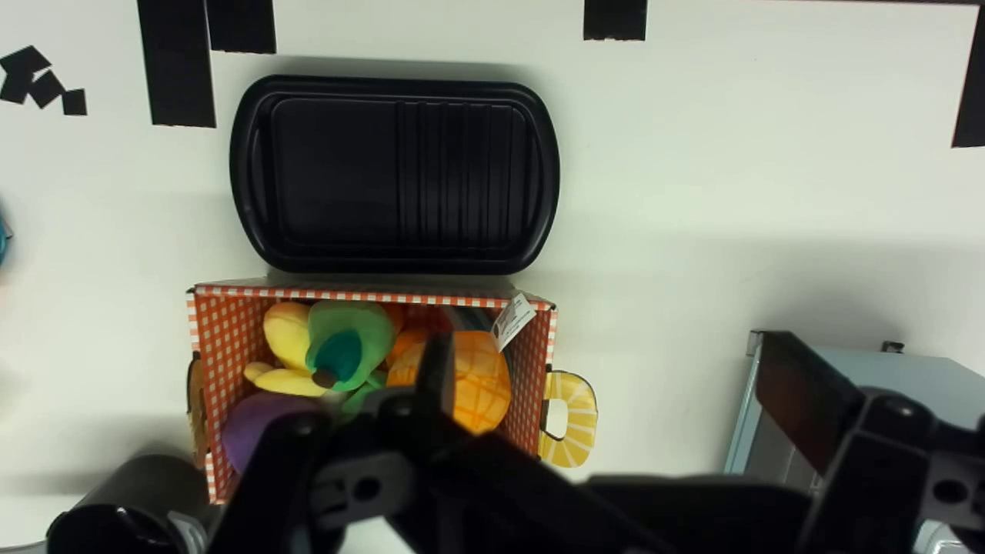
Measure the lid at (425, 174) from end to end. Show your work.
Physical size ~ 25.8 cm
Opposite edges: (230, 173), (558, 176)
Apparent size = sqrt((558 - 230)**2 + (176 - 173)**2) = 328 px
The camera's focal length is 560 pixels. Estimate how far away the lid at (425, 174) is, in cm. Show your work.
Distance from the camera = focal length * physical size / apparent size = 560 * 25.8 / 328 = 44.0 cm
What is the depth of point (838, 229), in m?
0.502
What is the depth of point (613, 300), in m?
0.514
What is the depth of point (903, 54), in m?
0.459
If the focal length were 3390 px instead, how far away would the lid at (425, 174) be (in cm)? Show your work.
Distance from the camera = focal length * physical size / apparent size = 3390 * 25.8 / 328 = 266.7 cm
